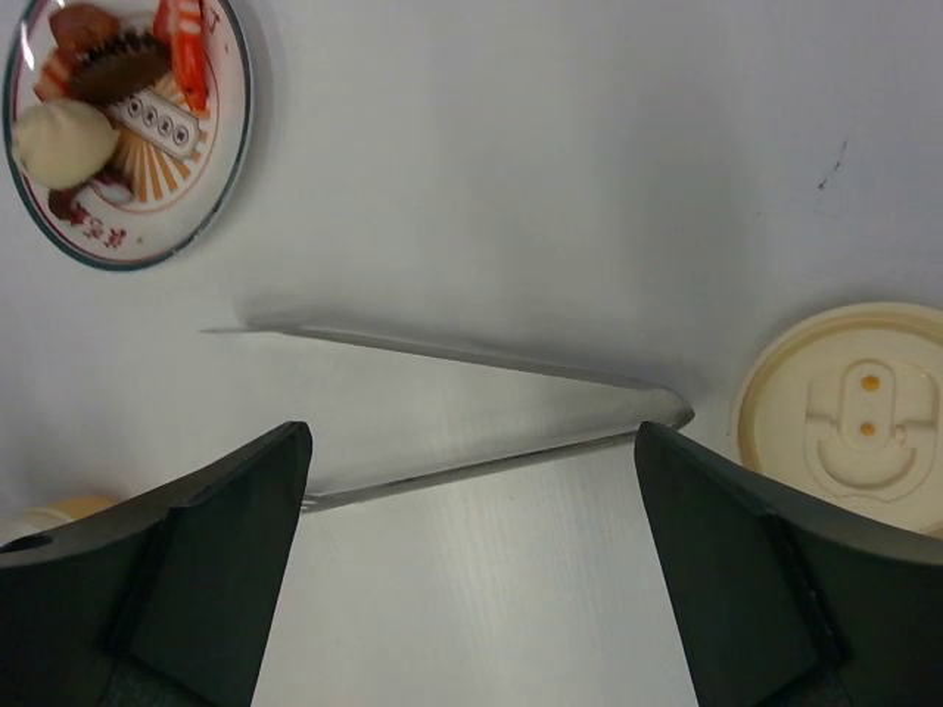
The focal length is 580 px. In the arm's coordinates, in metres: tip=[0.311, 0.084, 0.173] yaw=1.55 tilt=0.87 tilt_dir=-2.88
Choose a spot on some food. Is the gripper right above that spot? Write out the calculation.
Food: pixel (109, 68)
Spot straight below the gripper: (573, 383)
Offset right in the image ≈ -0.272 m
Offset up in the image ≈ 0.187 m
Image right, in the arm's axes = (cos(yaw), sin(yaw)) = (cos(1.55), sin(1.55)) = (0.021, 1.000)
Image up, in the arm's axes = (-sin(yaw), cos(yaw)) = (-1.000, 0.021)
Move = offset right × image right + offset up × image up = -0.272 × (0.021, 1.000) + 0.187 × (-1.000, 0.021) = (-0.193, -0.268) m
New position = tip + move = (0.311, 0.084) + (-0.193, -0.268) = (0.118, -0.184) m
Distance to move = √((-0.193)² + (-0.268)²) = 0.330 m
Lined up (within 0.02 m)? 0.330 ≥ 0.02, so no
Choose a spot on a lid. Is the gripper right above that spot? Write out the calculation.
Lid: pixel (853, 421)
Spot straight below the gripper: (573, 383)
Offset right in the image ≈ 0.127 m
Offset up in the image ≈ -0.015 m
Image right, in the arm's axes = (cos(yaw), sin(yaw)) = (cos(1.55), sin(1.55)) = (0.021, 1.000)
Image up, in the arm's axes = (-sin(yaw), cos(yaw)) = (-1.000, 0.021)
Move = offset right × image right + offset up × image up = 0.127 × (0.021, 1.000) + (-0.015) × (-1.000, 0.021) = (0.018, 0.127) m
New position = tip + move = (0.311, 0.084) + (0.018, 0.127) = (0.329, 0.211) m
Distance to move = √(0.018² + 0.127²) = 0.128 m
Lined up (within 0.02 m)? 0.128 ≥ 0.02, so no
